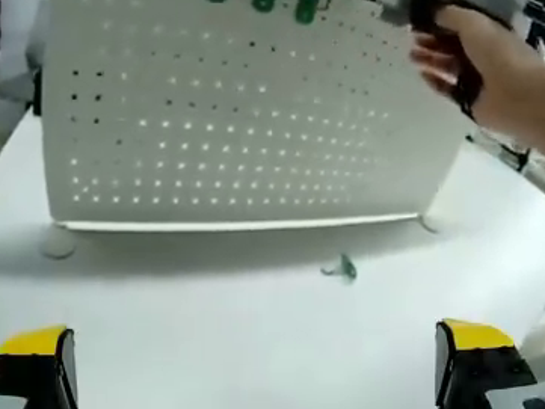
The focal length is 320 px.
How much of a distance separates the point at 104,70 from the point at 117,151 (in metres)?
0.096

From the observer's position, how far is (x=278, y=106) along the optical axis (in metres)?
0.375

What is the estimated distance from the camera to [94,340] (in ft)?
0.847

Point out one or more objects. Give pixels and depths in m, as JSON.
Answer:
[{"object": "loose green hook", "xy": [347, 269], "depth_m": 0.455}, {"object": "white table", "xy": [218, 338], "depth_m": 0.311}, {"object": "white perforated mounting plate", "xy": [218, 112], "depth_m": 0.349}]

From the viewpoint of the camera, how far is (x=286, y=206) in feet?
1.586

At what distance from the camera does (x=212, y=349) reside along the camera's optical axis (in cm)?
29.9

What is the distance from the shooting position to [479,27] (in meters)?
0.159

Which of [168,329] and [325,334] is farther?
[325,334]

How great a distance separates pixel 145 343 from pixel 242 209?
0.763 ft

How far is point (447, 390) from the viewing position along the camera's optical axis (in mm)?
74

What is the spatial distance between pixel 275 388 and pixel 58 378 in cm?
26.1

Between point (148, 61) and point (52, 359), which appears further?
point (148, 61)

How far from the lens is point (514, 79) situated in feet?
0.481

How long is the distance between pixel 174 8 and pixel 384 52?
0.278 m

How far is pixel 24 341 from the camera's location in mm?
73

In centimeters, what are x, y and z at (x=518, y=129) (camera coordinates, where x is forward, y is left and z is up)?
(15.9, -16.2, 4.5)

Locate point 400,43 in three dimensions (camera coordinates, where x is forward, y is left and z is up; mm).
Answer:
(382, -184, 221)

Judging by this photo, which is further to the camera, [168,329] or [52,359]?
[168,329]
